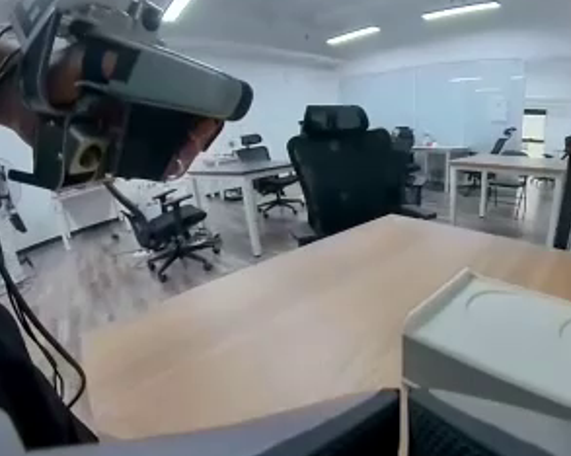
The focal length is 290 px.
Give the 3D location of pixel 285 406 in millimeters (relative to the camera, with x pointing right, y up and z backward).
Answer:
(-10, -180, -281)

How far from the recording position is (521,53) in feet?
10.04

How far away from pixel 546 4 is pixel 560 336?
17.193ft

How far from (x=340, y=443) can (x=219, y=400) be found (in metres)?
0.28

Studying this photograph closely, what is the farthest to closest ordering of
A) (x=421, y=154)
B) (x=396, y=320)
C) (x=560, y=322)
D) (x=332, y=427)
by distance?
1. (x=421, y=154)
2. (x=396, y=320)
3. (x=560, y=322)
4. (x=332, y=427)

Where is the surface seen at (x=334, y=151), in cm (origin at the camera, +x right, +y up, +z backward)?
(24.3, 41.2, -155.5)

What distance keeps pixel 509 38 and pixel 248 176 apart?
4.30m

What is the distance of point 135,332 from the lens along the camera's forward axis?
46.9 cm

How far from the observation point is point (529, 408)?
0.15 metres

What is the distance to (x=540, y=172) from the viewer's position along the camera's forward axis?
1.56 metres

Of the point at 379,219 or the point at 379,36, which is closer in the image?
the point at 379,219

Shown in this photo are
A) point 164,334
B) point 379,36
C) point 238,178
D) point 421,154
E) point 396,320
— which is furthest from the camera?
point 379,36

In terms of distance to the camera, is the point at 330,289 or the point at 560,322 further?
the point at 330,289

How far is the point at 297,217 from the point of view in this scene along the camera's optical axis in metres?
4.14

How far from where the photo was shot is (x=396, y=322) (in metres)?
0.37

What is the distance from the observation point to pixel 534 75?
3.12 m

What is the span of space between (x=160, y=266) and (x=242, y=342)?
9.445ft

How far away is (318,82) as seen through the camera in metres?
5.99

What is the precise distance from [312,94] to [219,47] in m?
2.00

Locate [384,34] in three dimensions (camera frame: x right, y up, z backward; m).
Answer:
(1.614, 3.762, -4.909)

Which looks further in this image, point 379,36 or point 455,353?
point 379,36

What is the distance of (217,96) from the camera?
169mm

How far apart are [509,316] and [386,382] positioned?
15.0 cm
